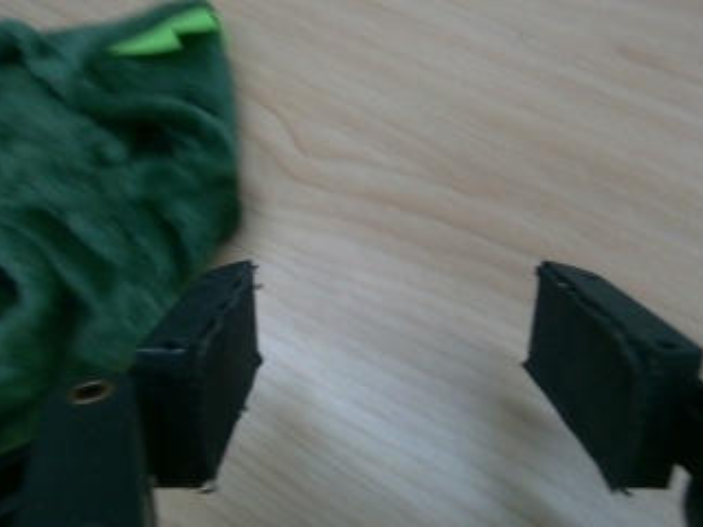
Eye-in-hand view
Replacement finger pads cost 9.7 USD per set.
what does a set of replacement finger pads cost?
A set of replacement finger pads costs 9.7 USD.
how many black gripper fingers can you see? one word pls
Two
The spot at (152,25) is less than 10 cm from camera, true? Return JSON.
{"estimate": false}
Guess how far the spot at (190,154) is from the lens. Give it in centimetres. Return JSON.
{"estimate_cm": 15.3}
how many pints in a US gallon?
There are 8 pints in a US gallon.
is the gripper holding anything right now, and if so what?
No, it's open and not holding anything.
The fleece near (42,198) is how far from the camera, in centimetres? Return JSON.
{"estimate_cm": 14.1}
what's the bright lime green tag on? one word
Cloth
